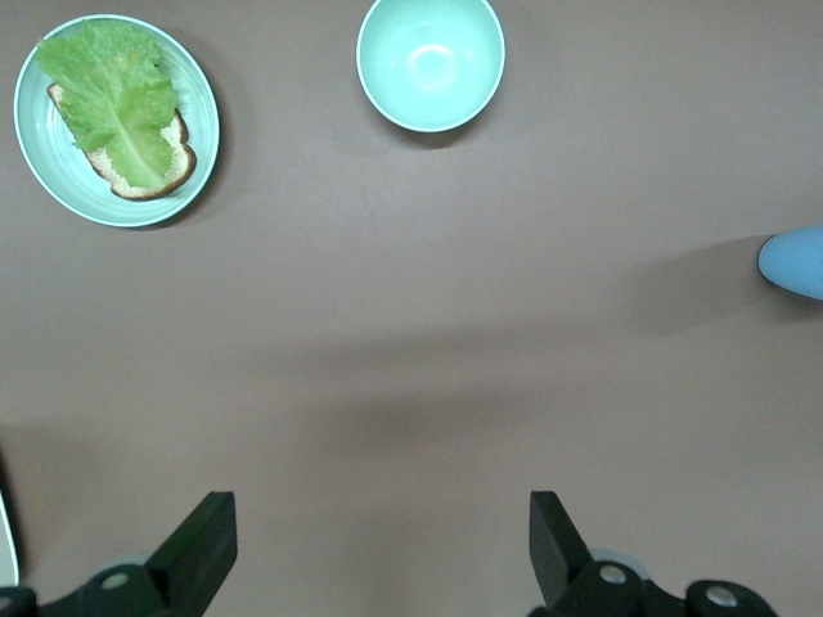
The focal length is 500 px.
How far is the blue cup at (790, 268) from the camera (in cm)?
50.8
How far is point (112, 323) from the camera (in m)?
0.545
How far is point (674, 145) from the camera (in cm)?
51.4
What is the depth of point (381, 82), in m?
0.479
